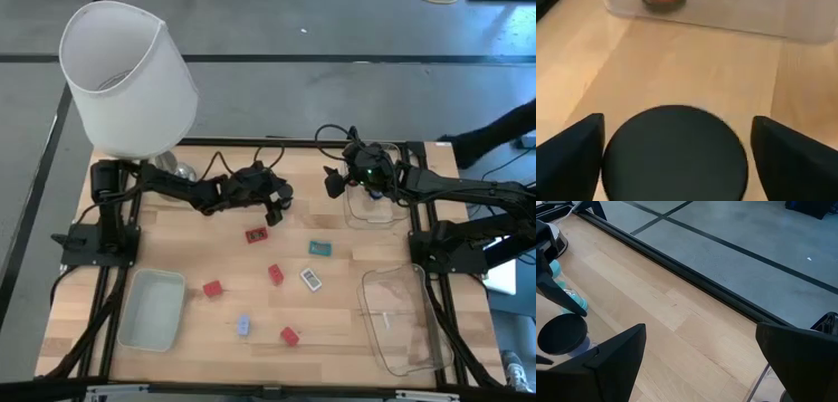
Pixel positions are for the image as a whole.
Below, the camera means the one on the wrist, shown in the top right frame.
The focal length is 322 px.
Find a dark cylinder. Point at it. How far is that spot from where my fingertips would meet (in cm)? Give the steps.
Where the fingertips would meet: at (676, 128), depth ≈ 11.0 cm
Dark cylinder: at (674, 160), depth ≈ 9.9 cm
Forward = object depth - fingertip depth = 9.9 - 11.0 = -1.1 cm
Right of the fingertips ≈ -0.2 cm
Down from the fingertips ≈ 0.8 cm
Distance = sqrt(forward^2 + right^2 + down^2) = sqrt((-1.1)^2 + (-0.2)^2 + 0.8^2) = 1.4 cm
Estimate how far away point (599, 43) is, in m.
0.30
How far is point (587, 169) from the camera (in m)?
0.09
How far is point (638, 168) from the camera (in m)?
0.10
